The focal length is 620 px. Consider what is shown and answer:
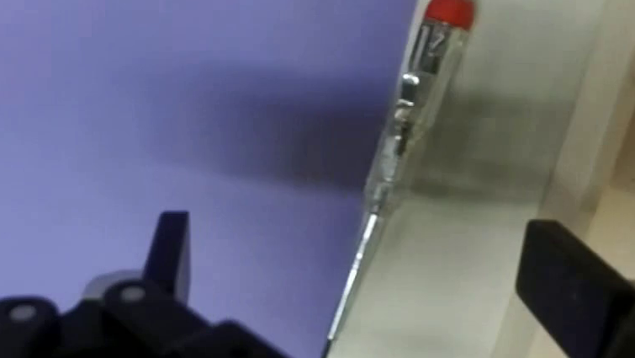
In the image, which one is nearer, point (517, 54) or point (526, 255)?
point (526, 255)

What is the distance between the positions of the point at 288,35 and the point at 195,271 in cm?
9.2

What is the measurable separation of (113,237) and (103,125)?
0.042 metres

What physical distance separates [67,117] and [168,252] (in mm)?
103

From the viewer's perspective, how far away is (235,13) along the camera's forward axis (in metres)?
0.208

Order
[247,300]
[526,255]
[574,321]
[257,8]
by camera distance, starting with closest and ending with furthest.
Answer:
[574,321] < [526,255] < [257,8] < [247,300]

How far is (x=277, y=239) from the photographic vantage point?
22.7 cm

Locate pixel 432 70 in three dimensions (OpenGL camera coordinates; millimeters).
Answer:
(39, 38, -220)

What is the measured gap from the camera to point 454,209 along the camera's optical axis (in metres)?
0.233

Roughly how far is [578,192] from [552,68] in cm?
4.4

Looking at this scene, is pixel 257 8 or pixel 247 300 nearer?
pixel 257 8

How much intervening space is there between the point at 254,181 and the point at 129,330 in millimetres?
122

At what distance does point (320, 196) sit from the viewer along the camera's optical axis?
226 millimetres

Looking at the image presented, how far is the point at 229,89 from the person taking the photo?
0.701ft

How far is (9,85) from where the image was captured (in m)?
0.204

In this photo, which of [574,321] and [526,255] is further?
[526,255]

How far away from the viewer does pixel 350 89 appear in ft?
0.717

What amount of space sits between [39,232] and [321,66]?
0.118 metres

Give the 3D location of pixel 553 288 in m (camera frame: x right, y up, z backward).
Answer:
(0.054, -0.025, -0.152)

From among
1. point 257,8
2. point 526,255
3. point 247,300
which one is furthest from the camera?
point 247,300

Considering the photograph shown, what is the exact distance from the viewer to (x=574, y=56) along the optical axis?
0.226 metres

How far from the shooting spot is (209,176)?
8.63 inches

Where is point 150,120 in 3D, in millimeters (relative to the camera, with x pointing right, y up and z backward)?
(-59, 21, -213)
